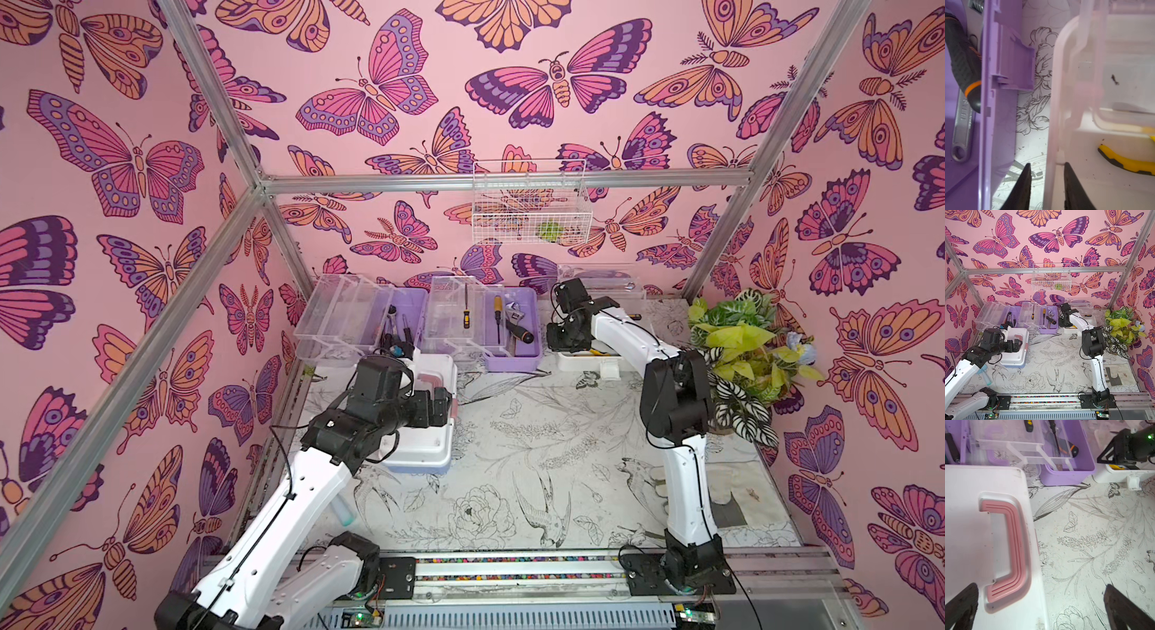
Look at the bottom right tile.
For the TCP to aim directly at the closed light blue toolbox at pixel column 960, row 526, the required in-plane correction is 4 in to the left and 0 in up.
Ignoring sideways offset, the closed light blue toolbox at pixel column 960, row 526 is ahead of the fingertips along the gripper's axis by 3 in.
